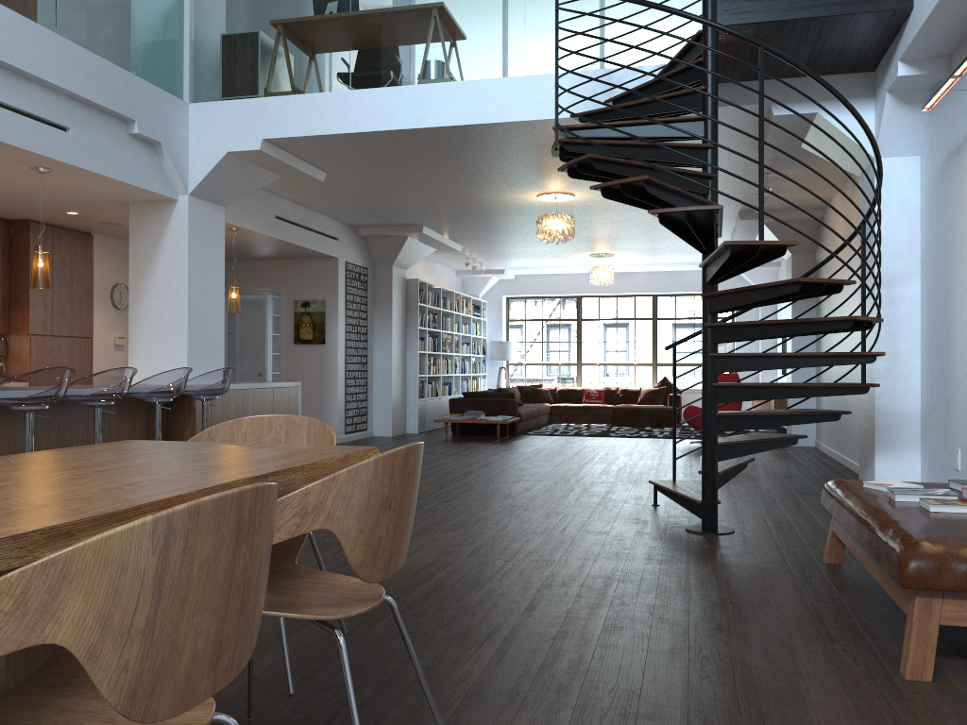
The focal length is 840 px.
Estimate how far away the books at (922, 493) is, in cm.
362.1
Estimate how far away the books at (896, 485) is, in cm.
394.3
